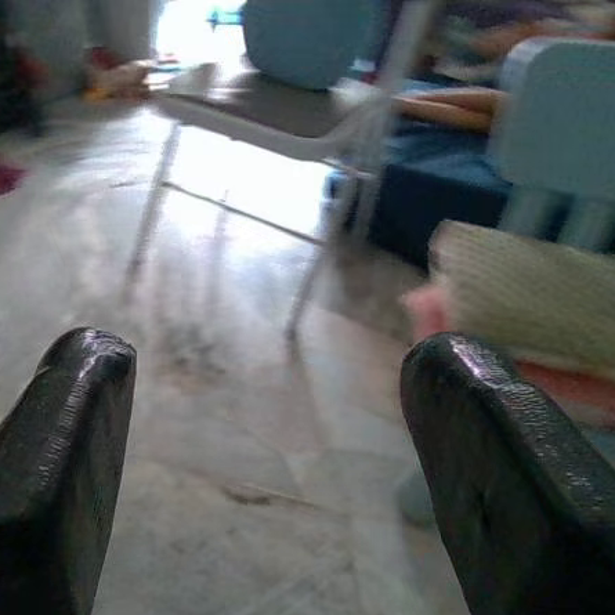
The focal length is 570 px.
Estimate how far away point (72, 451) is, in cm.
6.5
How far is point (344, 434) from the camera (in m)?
1.023
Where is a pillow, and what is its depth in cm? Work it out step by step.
Pixel: (303, 42)
Opposite edges: (246, 44), (362, 44)
Size in pixels = 362 − 246 = 116 px
Actual size ≈ 22.1 cm
Depth = focal length × actual size ÷ size in pixels = 570 × 22.1 ÷ 116 = 108.6 cm
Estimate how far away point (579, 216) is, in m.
0.824
